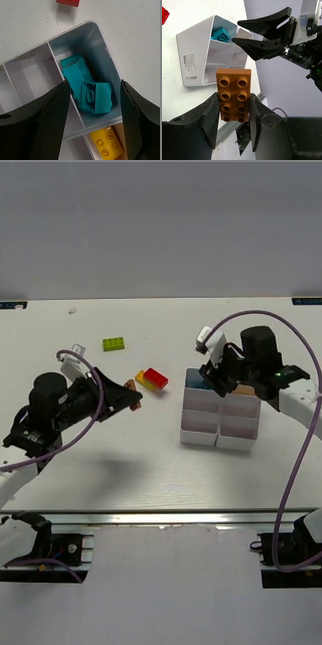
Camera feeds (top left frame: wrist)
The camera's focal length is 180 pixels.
fingertips—the yellow brick at (105, 145) distance?
Answer: About 0.137 m
